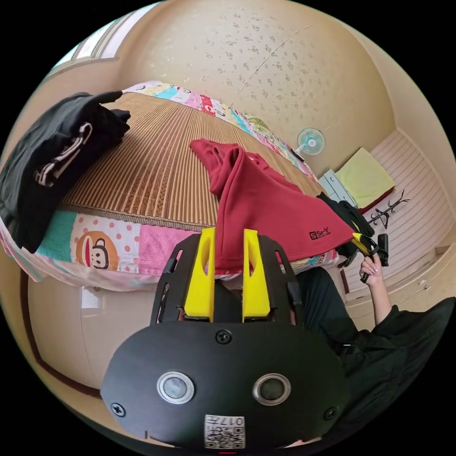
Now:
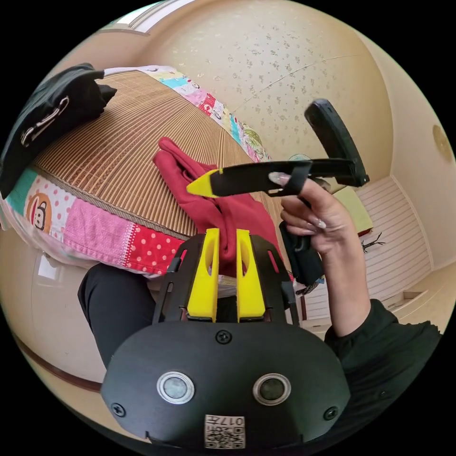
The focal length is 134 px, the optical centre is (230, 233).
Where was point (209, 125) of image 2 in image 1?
[219, 124]
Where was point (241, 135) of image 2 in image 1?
[247, 125]
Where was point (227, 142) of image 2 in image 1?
[242, 136]
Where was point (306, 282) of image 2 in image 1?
[348, 254]
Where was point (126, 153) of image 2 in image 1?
[169, 169]
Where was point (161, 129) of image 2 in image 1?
[185, 139]
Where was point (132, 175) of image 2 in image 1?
[186, 188]
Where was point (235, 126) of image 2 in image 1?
[239, 118]
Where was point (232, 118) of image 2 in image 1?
[233, 112]
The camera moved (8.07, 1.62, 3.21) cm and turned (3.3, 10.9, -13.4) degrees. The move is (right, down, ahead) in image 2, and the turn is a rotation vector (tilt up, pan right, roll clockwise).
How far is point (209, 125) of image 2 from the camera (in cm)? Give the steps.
Same point in image 1: (219, 124)
Lens distortion: too large to triangulate
Estimated depth ≈ 58.8 cm
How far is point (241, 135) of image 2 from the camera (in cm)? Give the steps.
Same point in image 1: (247, 125)
Lens distortion: too large to triangulate
Estimated depth ≈ 107.4 cm
